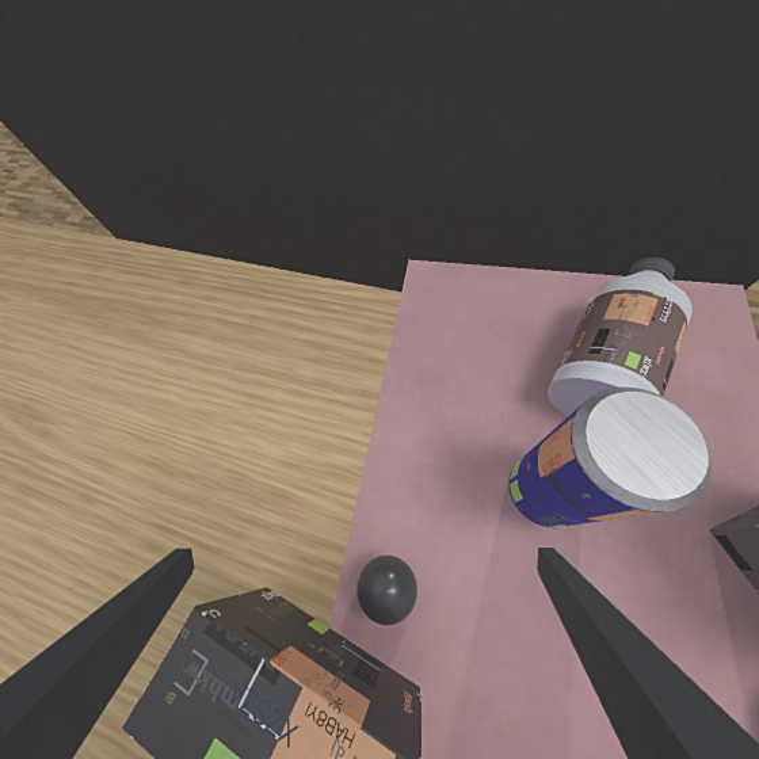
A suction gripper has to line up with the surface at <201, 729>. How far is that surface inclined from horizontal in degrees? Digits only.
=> 0
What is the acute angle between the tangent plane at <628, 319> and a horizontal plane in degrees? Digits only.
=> 18
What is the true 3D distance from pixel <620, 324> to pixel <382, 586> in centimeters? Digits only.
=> 23.3
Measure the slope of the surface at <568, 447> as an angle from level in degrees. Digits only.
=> 89
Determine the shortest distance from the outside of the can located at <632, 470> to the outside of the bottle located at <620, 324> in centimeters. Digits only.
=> 3.6
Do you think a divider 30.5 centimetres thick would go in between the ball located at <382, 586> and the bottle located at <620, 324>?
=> no
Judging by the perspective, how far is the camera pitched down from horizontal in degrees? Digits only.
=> 64
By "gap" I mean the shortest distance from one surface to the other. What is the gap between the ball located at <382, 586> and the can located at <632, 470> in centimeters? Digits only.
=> 8.7
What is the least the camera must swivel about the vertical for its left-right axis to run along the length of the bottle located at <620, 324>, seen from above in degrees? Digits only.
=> 58
